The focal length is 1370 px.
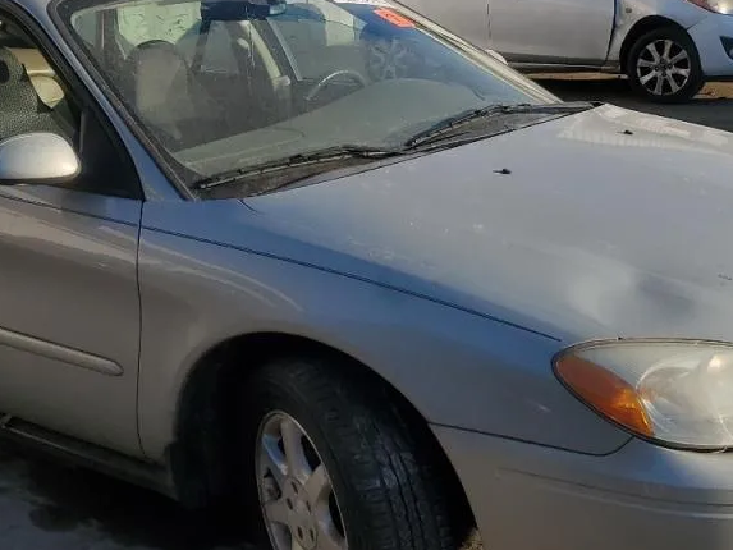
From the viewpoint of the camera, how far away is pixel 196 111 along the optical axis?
11.6 ft

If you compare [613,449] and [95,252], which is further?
[95,252]

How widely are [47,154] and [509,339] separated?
4.22 ft

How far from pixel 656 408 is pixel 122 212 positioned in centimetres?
141

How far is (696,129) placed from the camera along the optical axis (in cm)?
401

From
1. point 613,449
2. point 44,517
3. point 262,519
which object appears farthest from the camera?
point 44,517

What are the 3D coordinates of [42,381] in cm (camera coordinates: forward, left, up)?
(357, 85, -28)

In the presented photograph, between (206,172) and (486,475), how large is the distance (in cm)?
110

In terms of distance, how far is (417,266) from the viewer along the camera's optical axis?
2837 mm

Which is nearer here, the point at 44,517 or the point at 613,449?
the point at 613,449

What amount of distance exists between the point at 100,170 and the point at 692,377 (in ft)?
5.05

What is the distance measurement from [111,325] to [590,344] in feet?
4.20

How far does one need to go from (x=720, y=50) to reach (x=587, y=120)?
21.5 ft

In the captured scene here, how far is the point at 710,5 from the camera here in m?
10.1

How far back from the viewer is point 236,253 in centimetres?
306

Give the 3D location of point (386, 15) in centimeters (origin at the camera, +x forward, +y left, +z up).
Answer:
(420, -6, 80)

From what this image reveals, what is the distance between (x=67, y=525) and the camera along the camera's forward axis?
12.6 feet

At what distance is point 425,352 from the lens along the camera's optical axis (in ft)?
8.93

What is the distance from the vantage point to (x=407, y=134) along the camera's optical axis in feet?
11.9

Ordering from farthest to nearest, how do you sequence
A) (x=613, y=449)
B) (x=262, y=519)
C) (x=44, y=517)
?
(x=44, y=517), (x=262, y=519), (x=613, y=449)

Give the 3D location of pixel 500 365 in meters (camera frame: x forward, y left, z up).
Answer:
(2.64, -0.26, -0.17)

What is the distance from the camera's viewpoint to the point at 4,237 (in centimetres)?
354
